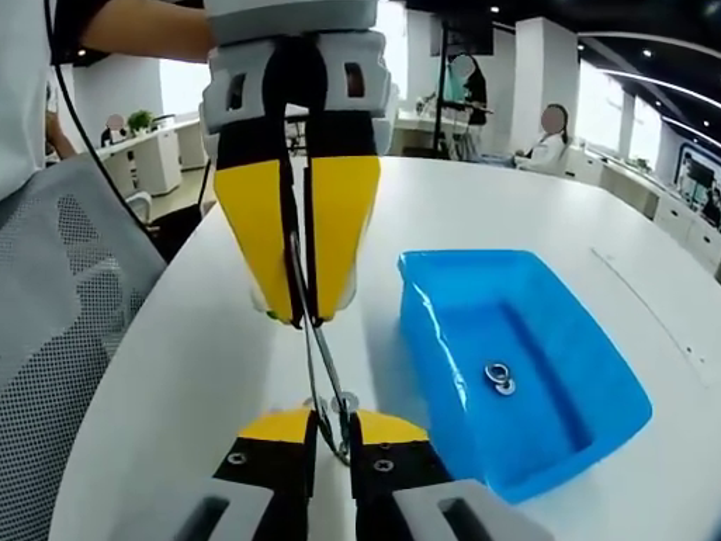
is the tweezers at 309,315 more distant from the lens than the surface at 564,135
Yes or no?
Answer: no
